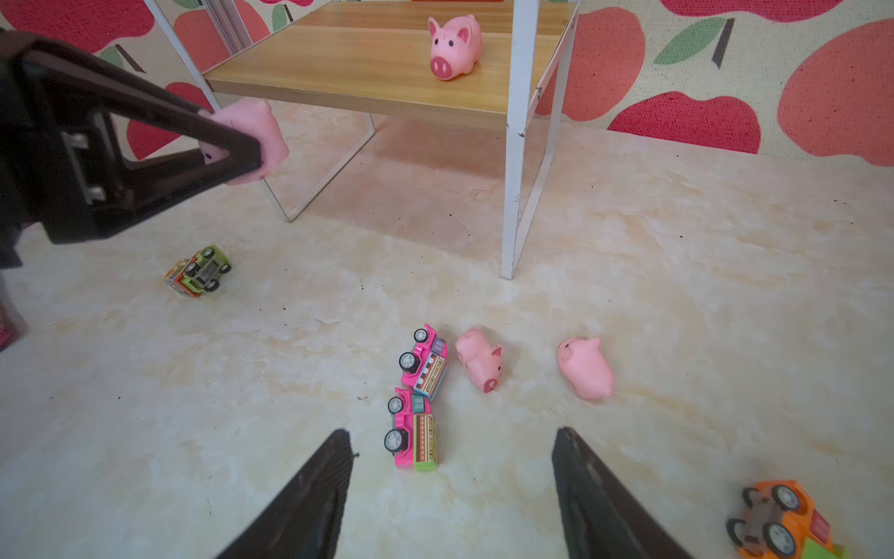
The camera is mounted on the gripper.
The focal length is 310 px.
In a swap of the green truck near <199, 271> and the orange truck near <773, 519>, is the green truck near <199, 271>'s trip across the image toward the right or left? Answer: right
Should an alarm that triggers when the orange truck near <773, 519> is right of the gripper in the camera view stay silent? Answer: no
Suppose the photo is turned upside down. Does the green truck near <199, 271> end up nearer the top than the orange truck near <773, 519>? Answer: no
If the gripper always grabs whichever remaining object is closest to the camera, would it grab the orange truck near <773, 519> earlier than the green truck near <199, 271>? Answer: yes
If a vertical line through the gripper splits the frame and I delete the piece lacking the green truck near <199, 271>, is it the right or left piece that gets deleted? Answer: right
